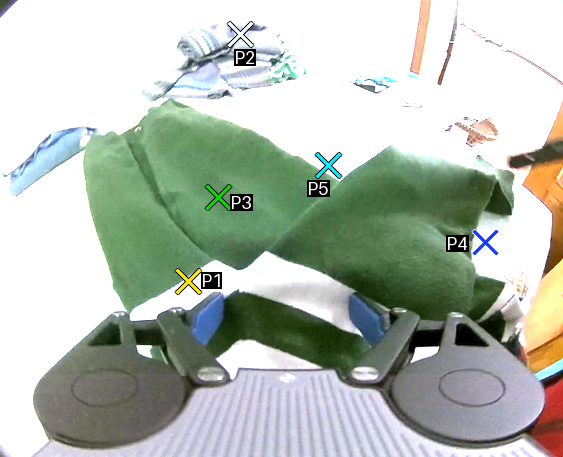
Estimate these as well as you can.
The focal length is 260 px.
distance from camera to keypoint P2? ~0.402 metres.
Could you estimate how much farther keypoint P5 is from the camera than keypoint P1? ~0.115 metres.
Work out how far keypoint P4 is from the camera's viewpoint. ~0.205 metres.
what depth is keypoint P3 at ~0.205 metres.
